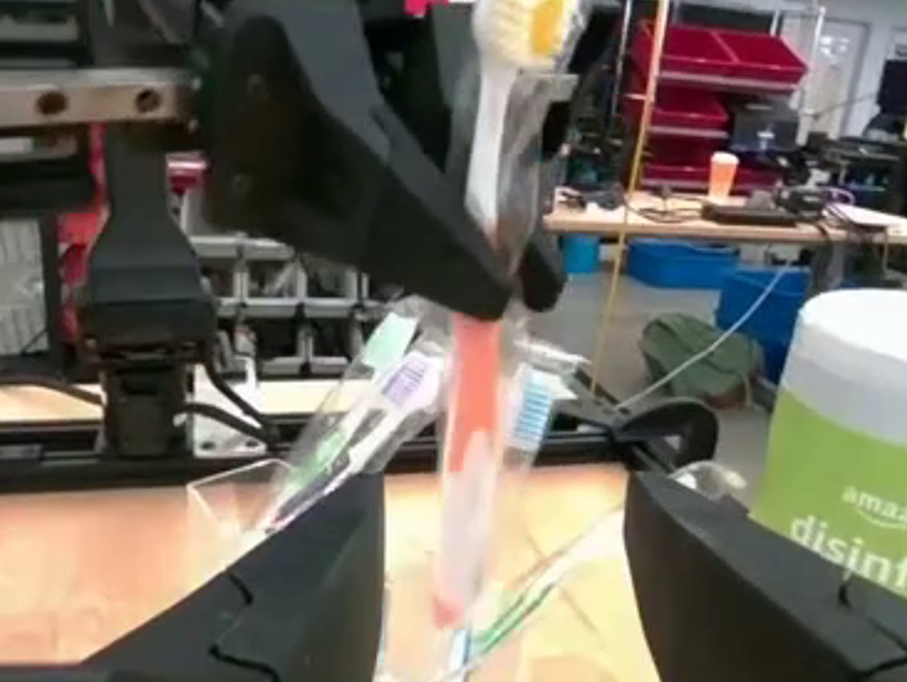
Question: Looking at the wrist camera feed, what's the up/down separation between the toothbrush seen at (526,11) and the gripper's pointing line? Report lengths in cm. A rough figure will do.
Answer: up 6 centimeters

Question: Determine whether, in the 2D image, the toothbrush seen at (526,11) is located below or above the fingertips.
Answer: above

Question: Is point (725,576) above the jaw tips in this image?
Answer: no

